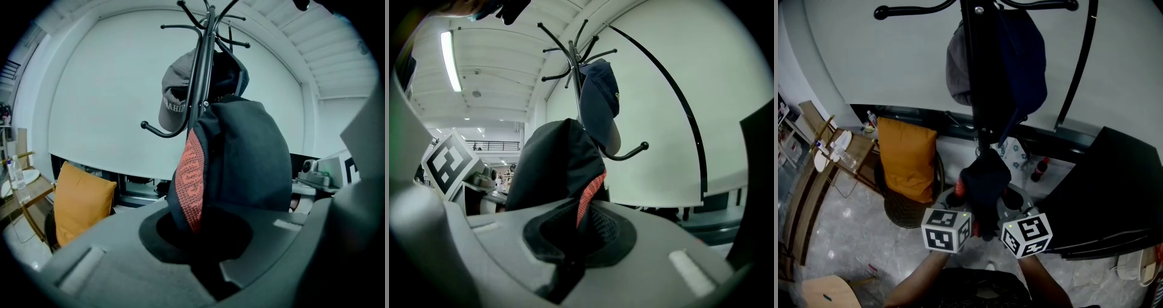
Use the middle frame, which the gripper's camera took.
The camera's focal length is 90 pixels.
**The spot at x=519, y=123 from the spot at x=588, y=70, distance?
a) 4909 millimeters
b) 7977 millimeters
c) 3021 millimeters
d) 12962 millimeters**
b

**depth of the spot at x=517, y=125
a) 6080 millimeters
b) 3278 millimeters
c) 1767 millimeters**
a

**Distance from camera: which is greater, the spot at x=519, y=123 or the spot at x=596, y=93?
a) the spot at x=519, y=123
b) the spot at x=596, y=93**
a

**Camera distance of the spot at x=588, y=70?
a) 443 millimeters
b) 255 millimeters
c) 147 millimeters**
c

